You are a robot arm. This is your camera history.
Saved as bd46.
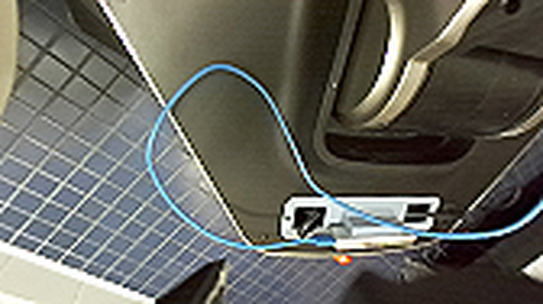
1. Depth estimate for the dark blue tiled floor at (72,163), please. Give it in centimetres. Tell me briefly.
Roughly 55.9 cm from the viewpoint.
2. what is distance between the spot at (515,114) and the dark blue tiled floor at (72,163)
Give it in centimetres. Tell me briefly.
Close to 66.9 cm.
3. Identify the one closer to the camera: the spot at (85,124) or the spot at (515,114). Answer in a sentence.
That's the spot at (515,114).
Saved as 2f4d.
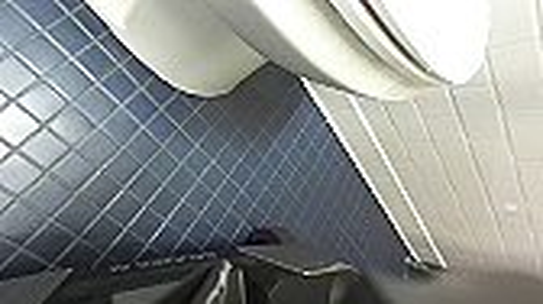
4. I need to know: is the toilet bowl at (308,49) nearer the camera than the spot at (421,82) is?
yep
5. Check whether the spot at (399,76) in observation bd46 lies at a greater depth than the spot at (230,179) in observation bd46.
nope
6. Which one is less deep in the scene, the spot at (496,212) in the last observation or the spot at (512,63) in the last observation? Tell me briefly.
The spot at (512,63) in the last observation.
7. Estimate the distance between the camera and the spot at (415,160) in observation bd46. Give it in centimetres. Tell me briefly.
Looks like 32.5 cm.
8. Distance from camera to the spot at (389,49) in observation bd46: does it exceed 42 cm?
nope
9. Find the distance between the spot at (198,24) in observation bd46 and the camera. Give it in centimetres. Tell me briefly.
Roughly 23.9 cm.
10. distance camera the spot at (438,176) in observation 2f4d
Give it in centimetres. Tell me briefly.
Around 87.3 cm.
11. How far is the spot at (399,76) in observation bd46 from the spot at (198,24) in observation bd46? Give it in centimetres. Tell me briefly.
16.3 cm
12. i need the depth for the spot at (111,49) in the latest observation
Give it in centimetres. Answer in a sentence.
The spot at (111,49) in the latest observation sits about 51.9 cm away.
